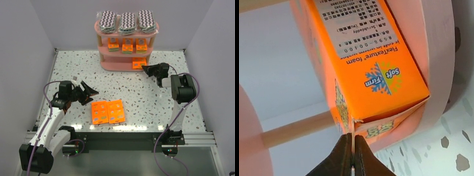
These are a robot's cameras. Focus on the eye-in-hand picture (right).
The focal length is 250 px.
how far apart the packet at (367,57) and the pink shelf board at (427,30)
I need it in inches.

1.3 in

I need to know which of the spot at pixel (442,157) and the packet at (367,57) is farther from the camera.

The spot at pixel (442,157)

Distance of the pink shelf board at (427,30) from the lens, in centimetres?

11.7 cm

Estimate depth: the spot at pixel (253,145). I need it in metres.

0.366 m

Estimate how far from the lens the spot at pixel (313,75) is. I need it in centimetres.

69.4 cm

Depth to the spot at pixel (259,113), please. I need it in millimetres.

798 mm

